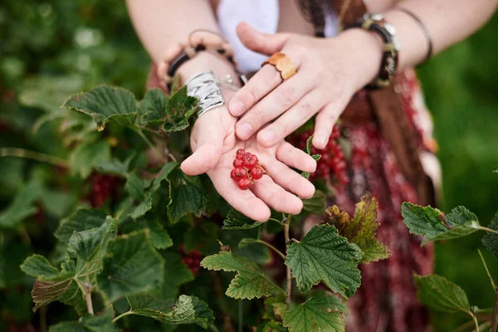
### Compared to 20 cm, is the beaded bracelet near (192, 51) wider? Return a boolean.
false

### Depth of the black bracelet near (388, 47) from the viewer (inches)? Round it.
about 25 in

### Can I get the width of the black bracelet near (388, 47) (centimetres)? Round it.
about 7 cm

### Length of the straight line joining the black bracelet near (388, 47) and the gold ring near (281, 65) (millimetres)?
about 123 mm

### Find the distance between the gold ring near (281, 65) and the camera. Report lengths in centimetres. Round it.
about 57 cm

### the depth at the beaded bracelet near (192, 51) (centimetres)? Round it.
about 61 cm

